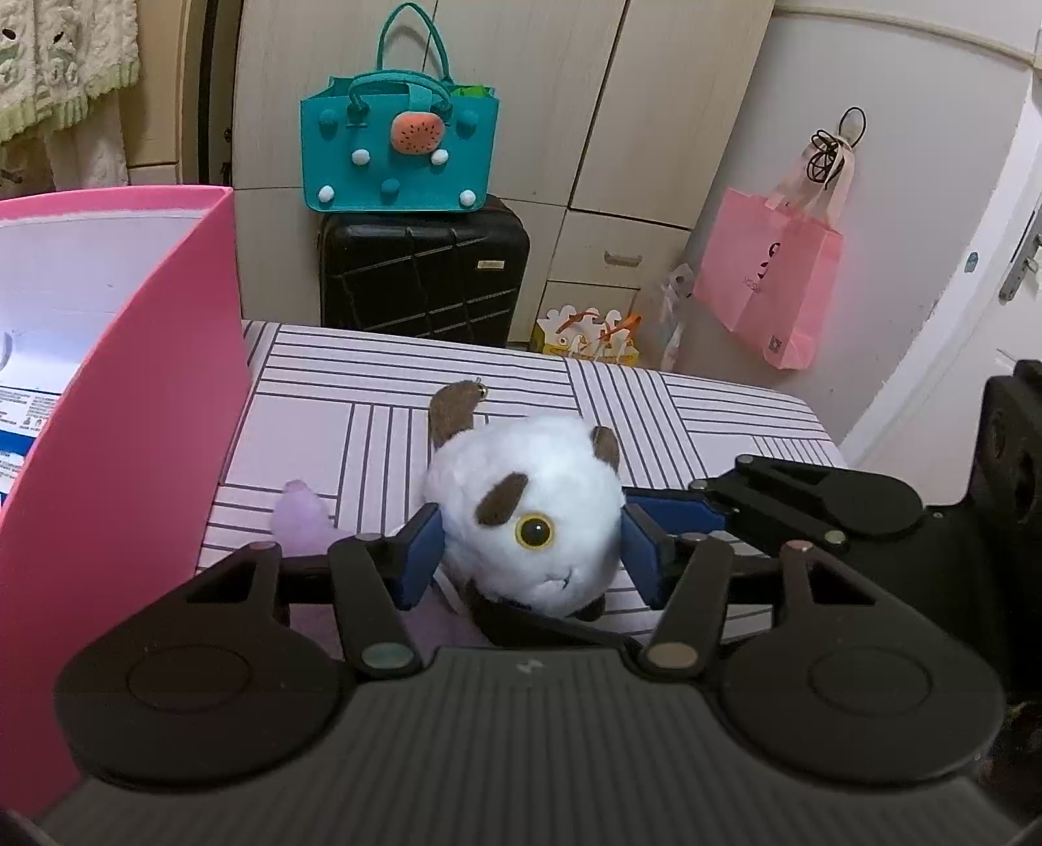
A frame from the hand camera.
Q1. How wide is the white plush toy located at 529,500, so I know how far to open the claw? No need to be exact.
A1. 6 centimetres

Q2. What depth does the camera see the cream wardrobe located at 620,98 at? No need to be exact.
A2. 82 centimetres

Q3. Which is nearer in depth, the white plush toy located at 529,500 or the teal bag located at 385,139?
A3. the white plush toy

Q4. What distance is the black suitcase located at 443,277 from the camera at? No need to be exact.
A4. 77 centimetres

